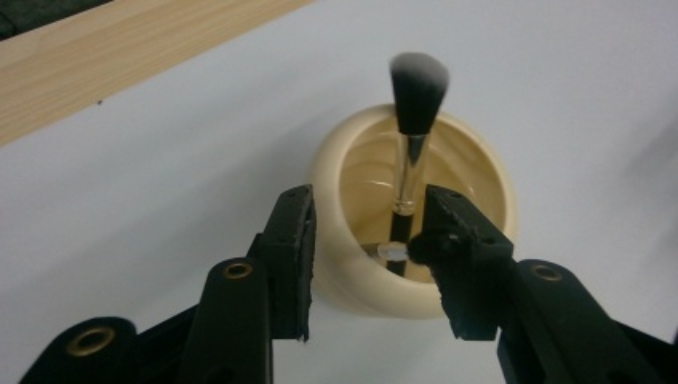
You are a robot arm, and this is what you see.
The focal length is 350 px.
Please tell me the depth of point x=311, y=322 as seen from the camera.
Maybe 21.7 cm.
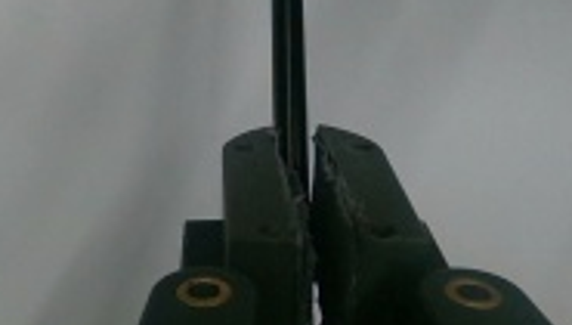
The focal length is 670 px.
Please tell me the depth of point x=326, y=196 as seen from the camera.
Maybe 9.2 cm.
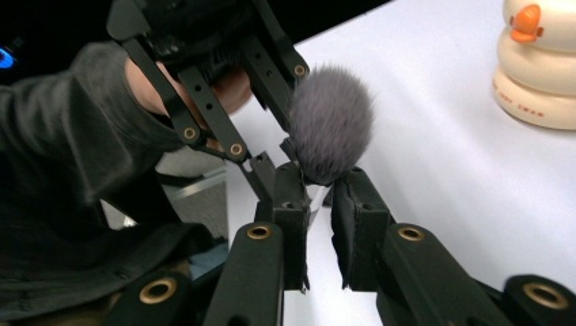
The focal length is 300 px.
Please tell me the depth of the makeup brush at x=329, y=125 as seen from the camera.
Maybe 8.3 cm.
